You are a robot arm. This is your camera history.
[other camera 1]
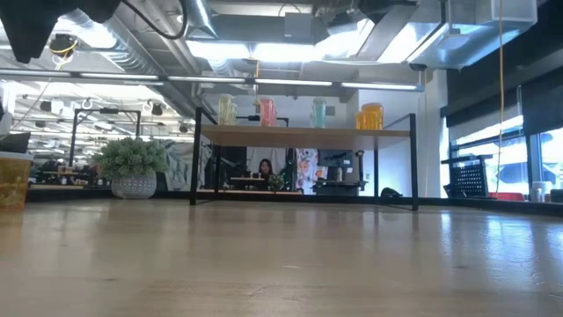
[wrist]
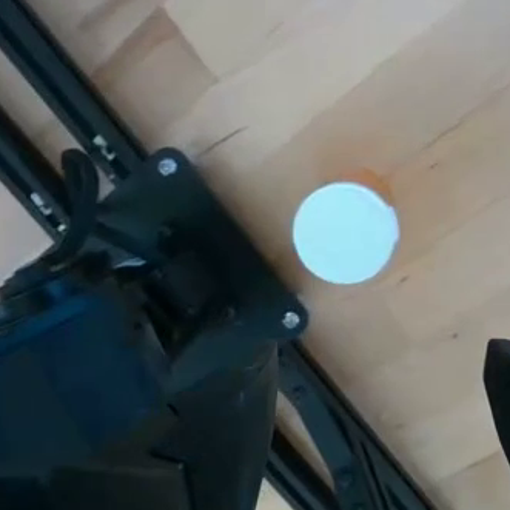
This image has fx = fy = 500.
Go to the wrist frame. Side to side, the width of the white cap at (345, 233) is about 4.8 cm.
